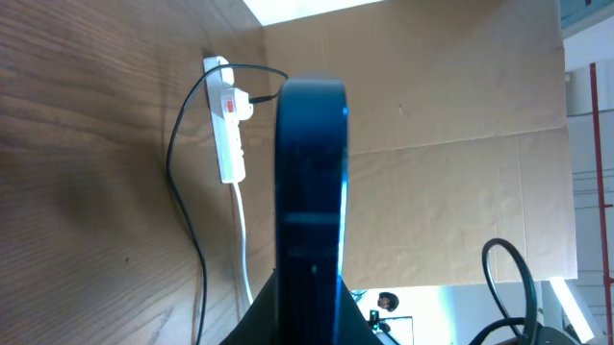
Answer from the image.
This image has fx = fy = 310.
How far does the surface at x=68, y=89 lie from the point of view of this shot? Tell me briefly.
Roughly 25.3 cm from the viewpoint.
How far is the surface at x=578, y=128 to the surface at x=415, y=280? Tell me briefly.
They're about 267.2 cm apart.
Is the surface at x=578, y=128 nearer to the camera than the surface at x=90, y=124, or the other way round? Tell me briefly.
The surface at x=90, y=124.
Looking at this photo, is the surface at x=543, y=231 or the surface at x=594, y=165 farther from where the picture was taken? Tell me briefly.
The surface at x=594, y=165 is the farther one.
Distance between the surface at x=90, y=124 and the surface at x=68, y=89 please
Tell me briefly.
It comes to 3.2 cm.
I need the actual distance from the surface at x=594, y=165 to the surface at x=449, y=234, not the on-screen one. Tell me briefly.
About 264.2 cm apart.
